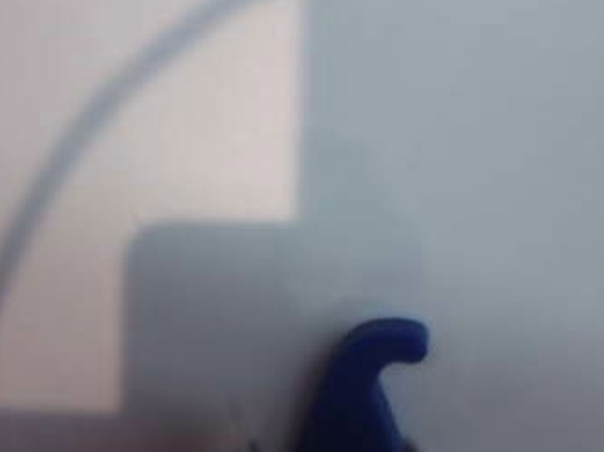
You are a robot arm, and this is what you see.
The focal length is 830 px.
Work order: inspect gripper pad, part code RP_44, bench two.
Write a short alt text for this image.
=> Blurry close-up of a curved object against a pale, shadowed surface.
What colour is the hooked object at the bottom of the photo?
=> It is dark blue.
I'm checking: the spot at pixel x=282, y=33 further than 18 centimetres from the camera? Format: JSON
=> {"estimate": false}
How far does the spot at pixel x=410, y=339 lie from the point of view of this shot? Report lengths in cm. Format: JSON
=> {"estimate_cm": 12.2}
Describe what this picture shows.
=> A blurry close view of a pale surface with grey shadows across it, a curved dark line at the upper left and a dark blue hooked object at the bottom.
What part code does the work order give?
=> RP_44
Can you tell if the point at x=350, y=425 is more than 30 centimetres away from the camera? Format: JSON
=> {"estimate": false}
